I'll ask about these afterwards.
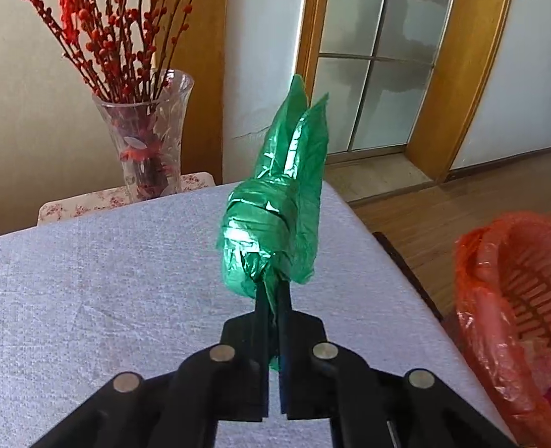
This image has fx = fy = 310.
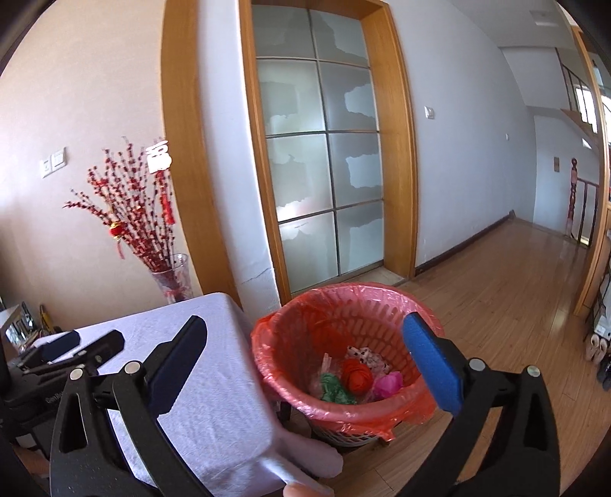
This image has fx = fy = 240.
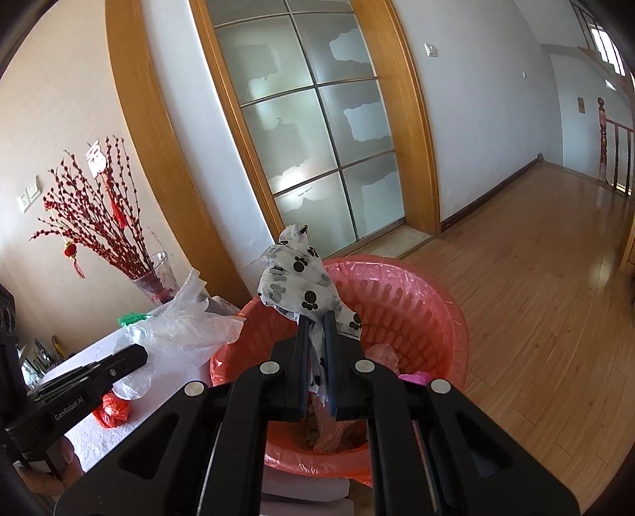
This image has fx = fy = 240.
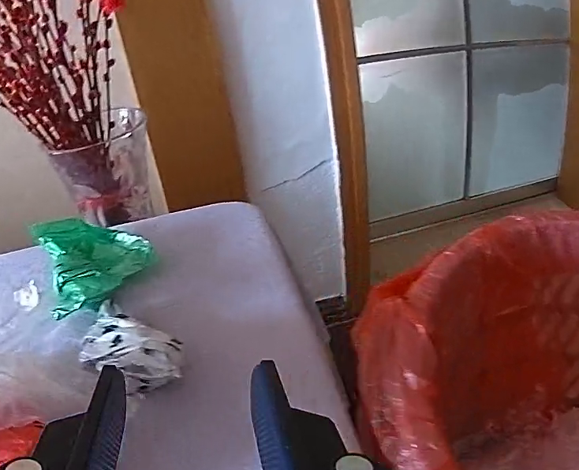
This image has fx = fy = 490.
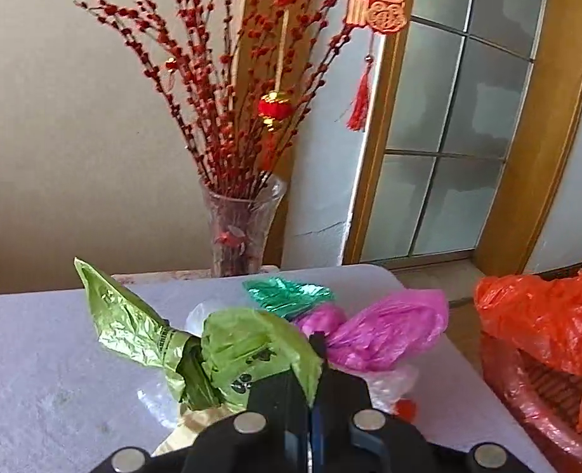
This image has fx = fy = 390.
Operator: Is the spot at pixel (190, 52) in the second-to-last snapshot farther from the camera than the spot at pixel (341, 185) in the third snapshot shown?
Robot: No.
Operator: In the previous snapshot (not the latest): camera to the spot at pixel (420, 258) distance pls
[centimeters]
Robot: 142.1 cm.
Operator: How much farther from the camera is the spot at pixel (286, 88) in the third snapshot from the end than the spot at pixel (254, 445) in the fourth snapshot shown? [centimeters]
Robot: 82.8 cm.
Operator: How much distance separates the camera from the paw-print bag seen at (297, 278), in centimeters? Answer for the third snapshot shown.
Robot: 12.8 cm.
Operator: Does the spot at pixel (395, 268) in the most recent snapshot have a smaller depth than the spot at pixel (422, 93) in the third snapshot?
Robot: No.
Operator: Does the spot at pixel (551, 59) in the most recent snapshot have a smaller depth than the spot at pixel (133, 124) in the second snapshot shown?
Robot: No.
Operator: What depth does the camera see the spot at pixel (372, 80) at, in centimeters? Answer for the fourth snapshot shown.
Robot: 125.6 cm.
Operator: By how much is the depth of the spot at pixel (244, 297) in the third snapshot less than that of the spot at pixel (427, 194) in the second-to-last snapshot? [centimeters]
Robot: 45.4 cm.
